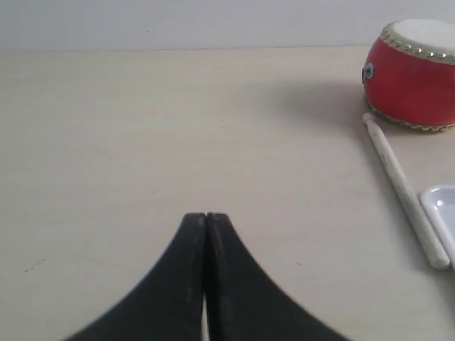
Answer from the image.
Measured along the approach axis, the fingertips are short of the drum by 0.337 m.
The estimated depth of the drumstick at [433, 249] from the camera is 0.323 m.
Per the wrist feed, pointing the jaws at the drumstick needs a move down.
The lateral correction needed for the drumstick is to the right.
